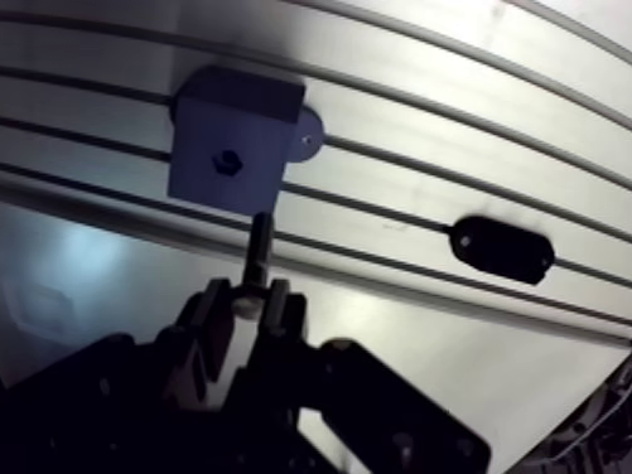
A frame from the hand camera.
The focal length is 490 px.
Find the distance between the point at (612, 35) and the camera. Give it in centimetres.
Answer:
Roughly 28.8 cm.
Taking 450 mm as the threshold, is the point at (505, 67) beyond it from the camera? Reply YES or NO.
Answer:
NO
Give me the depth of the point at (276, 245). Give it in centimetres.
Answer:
I'd say 42.9 cm.
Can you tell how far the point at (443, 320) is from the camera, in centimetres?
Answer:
45.6 cm, roughly.
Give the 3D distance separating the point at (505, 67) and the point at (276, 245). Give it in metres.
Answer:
0.243 m
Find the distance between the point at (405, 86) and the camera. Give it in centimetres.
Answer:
It's roughly 33.2 cm from the lens.
